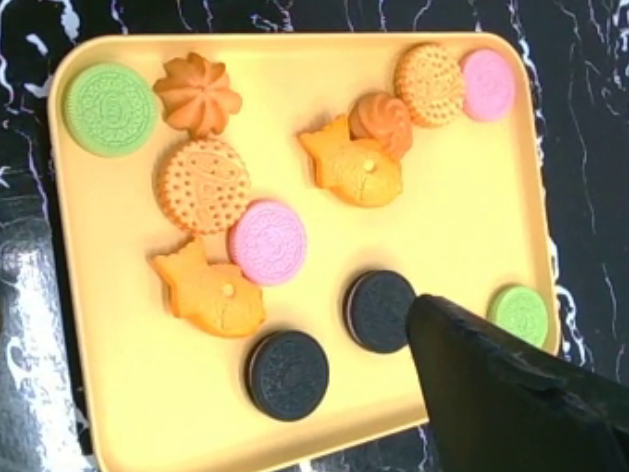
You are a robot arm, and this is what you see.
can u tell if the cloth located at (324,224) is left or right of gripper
not in this picture
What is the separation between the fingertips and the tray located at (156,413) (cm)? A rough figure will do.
21 cm
